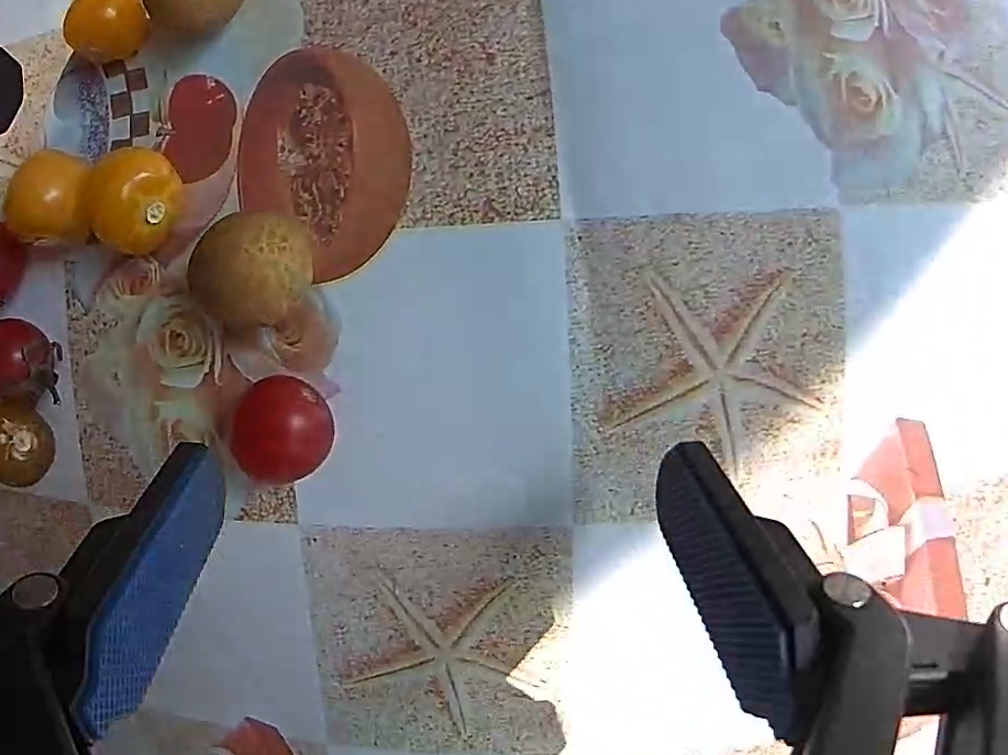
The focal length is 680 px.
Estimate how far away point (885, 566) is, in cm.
12.4
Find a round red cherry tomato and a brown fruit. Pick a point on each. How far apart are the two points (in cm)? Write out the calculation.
Round red cherry tomato: pixel (280, 426), depth ≈ 13.1 cm
Brown fruit: pixel (250, 273), depth ≈ 12.6 cm
Gap across the image ≈ 3.1 cm
Depth gap = 13.1 - 12.6 = 0.5 cm
Distance = √(gap across the image² + depth gap²) = √(3.1² + 0.5²) = 3.1 cm
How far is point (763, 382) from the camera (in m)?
0.131
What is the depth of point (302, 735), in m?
0.148
